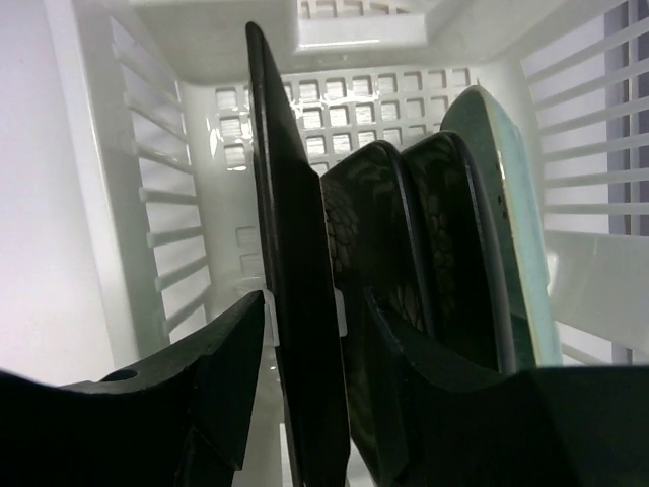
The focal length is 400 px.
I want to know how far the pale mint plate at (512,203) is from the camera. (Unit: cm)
21.5 centimeters
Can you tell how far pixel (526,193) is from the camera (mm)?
227 millimeters
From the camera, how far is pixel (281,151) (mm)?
133 millimeters
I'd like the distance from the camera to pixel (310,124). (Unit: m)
0.322 meters
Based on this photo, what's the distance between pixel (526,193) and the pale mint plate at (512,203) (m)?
0.019 meters
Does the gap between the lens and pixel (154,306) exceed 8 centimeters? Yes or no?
yes
